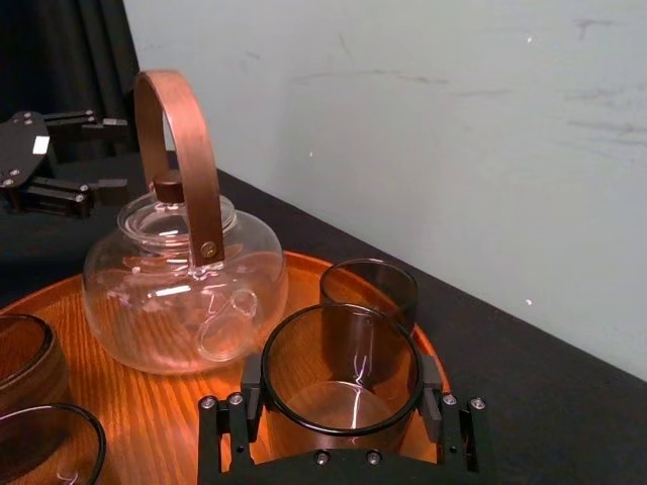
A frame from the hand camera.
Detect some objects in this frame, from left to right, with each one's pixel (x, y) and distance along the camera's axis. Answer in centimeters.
- round wooden tray: [150, 422]; 24.0 cm
- clear glass teapot: [187, 281]; 24.6 cm

